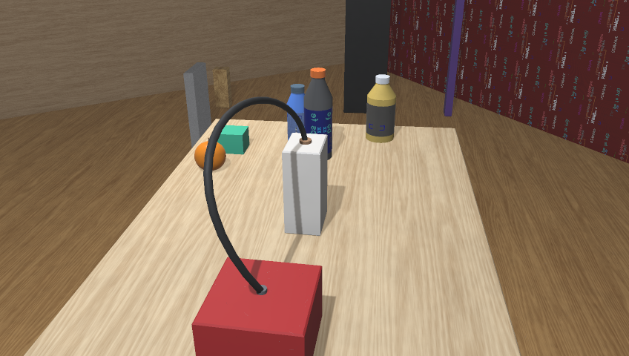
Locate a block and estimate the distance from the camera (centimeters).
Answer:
(234, 139), 115.3 centimeters

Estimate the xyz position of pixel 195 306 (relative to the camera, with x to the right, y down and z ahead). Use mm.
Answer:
(-158, 171, 726)

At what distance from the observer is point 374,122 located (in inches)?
47.34

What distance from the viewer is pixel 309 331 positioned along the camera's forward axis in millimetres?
599

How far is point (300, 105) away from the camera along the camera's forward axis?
1.163 meters

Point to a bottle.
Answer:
[380, 111]

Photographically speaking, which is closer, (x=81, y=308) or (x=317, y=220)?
(x=81, y=308)

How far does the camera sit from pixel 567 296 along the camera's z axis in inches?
80.37

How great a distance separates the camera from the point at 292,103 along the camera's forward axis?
1165 millimetres

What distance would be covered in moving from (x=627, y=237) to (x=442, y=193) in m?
1.813

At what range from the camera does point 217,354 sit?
0.593 m

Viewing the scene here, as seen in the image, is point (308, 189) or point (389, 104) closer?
point (308, 189)

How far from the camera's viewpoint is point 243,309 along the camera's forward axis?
0.597 meters

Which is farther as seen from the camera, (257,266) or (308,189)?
(308,189)

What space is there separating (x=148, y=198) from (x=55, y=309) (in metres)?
0.848

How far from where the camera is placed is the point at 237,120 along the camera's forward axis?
1351mm

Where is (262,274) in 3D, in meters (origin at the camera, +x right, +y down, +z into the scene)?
(-0.062, 0.116, 0.653)

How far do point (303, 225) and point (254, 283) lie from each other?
27.9 centimetres

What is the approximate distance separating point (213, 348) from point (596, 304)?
183.4cm
